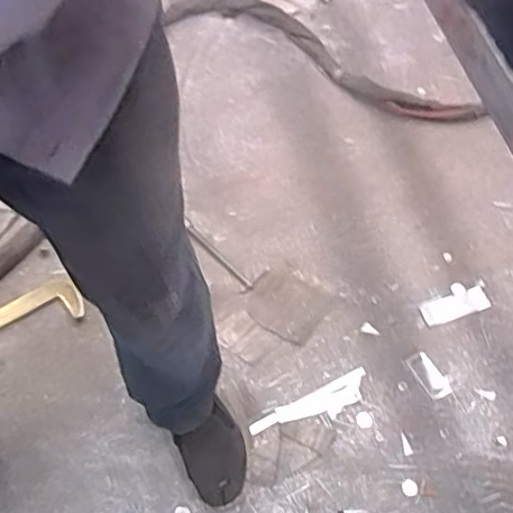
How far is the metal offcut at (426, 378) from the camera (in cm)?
121.7
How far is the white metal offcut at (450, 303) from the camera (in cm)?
128.0
